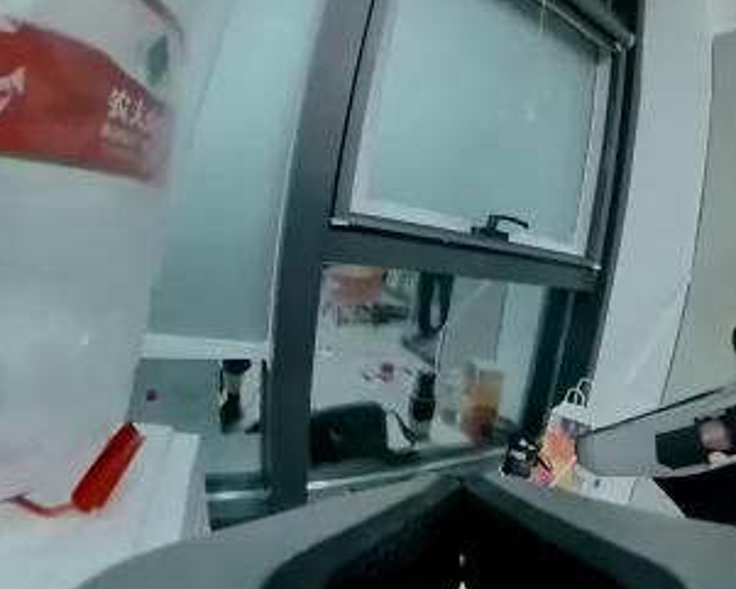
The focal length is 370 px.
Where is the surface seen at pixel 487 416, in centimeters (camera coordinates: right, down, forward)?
(43.2, 46.1, 127.9)

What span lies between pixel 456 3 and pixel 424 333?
91.8cm

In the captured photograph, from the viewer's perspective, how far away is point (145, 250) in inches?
9.58

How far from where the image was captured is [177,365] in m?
0.842

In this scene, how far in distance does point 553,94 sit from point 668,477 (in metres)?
1.127

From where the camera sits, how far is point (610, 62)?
93.7 centimetres

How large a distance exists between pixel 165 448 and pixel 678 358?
1.135 meters

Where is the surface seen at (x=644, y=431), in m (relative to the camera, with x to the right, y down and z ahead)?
(0.139, 0.073, 0.149)

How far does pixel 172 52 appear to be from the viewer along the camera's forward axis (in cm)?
20.7

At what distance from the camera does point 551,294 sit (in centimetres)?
120.8

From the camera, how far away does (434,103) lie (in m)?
0.816

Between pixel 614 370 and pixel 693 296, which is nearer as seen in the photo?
pixel 693 296

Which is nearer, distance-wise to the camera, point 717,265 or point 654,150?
point 717,265

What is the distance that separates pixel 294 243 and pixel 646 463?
0.638 m

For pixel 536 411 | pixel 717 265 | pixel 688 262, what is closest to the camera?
pixel 717 265

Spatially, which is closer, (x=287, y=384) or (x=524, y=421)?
(x=287, y=384)

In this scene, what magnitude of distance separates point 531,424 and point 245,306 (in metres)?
1.095

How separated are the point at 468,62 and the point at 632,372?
101.0 centimetres

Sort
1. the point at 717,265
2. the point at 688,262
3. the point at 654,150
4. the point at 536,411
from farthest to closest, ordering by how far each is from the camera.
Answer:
the point at 536,411, the point at 654,150, the point at 688,262, the point at 717,265

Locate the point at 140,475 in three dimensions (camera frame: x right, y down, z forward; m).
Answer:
(-0.197, 0.148, 0.285)

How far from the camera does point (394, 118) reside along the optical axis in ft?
2.604

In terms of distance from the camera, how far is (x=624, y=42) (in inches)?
34.65

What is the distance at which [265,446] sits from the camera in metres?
0.784
